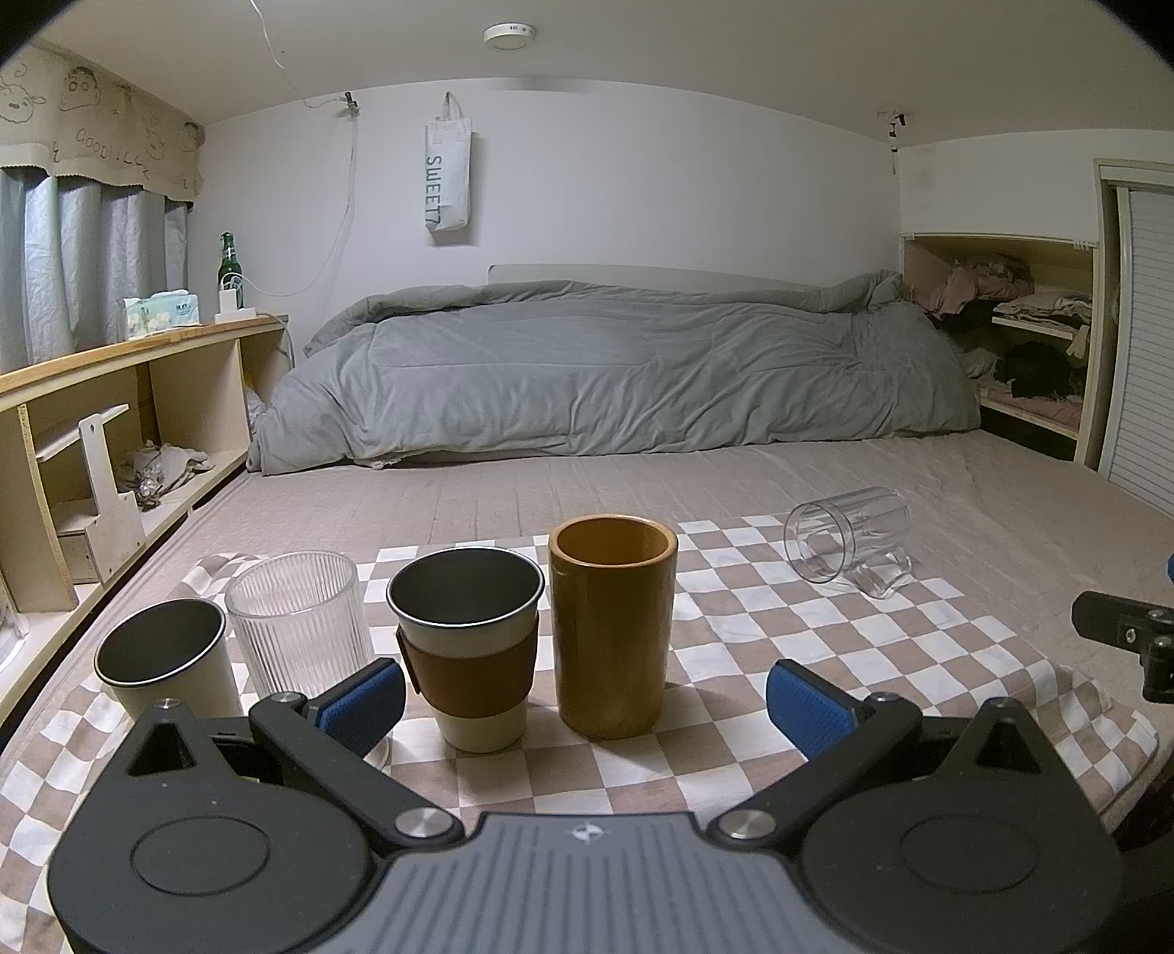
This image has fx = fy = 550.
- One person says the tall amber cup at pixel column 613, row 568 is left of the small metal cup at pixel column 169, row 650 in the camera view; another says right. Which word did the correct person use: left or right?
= right
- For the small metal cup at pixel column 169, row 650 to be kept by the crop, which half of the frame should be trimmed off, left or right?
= right
